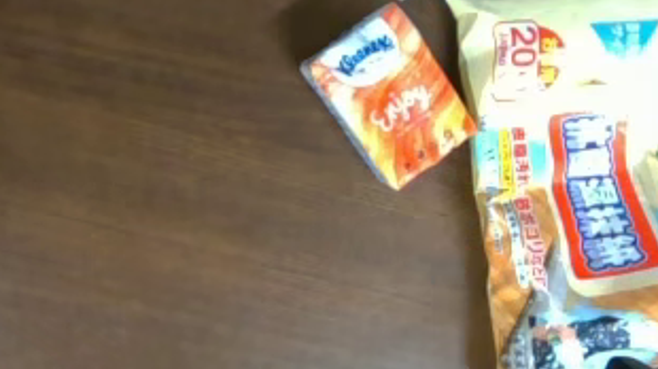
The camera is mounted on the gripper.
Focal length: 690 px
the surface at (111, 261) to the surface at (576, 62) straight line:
9.7 inches
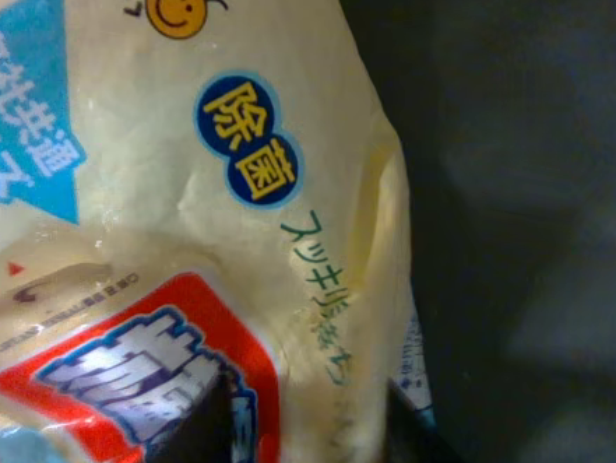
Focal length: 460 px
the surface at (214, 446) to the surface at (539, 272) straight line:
3.1 inches
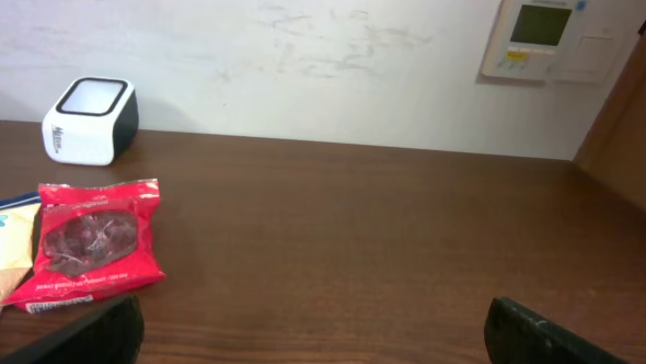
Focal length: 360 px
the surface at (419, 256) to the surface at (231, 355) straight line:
8.7 inches
